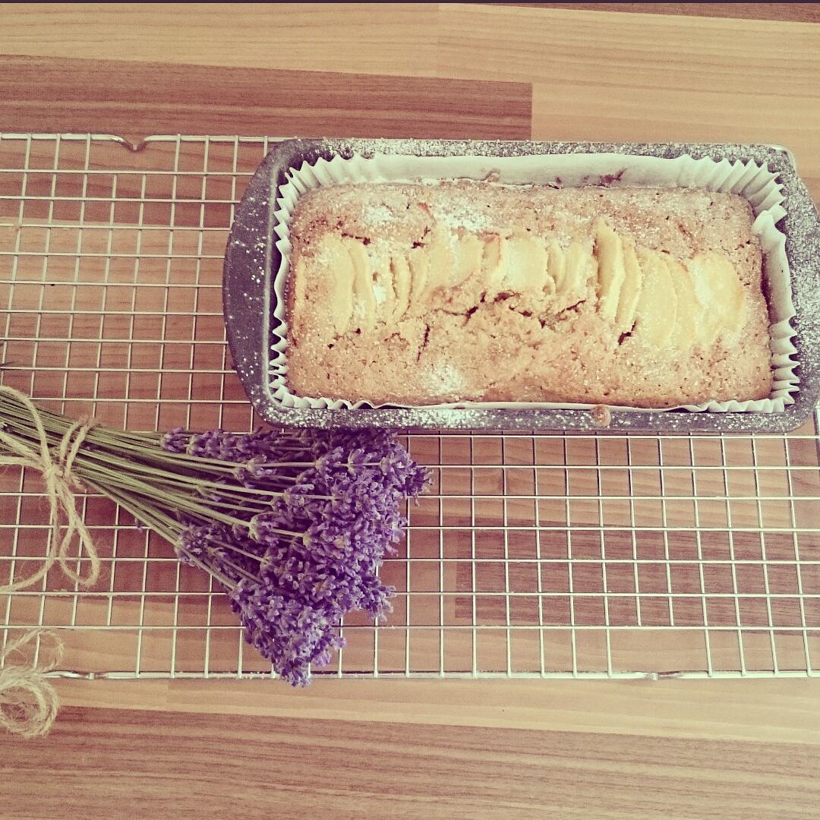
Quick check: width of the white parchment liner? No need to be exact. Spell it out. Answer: Eleven centimetres
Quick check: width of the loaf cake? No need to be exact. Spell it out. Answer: Nine centimetres
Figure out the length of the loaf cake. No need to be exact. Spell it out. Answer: Twenty centimetres
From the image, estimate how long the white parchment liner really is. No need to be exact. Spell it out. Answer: Twenty-two centimetres
